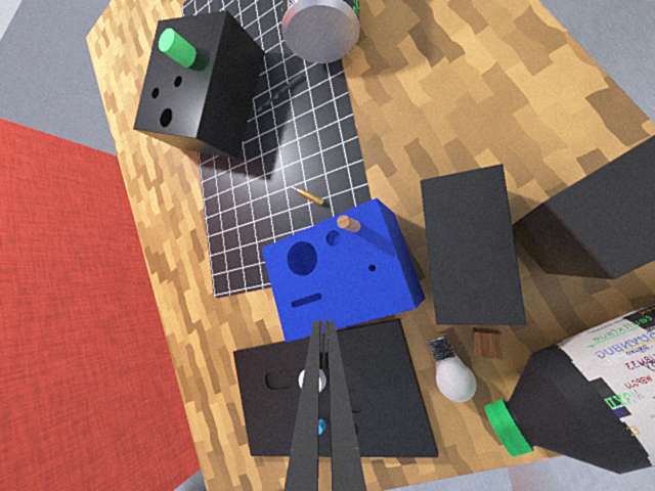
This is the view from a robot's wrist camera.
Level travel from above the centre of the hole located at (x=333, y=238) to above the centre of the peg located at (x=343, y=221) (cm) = 2.0
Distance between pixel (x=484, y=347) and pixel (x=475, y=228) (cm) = 9.3
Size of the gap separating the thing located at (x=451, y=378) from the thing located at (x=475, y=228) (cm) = 1.5
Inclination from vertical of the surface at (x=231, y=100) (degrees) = 0
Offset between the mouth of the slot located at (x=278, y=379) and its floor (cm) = 0.4
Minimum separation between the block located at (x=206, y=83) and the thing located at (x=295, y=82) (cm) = 1.2
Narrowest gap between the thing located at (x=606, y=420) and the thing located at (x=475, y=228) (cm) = 2.3
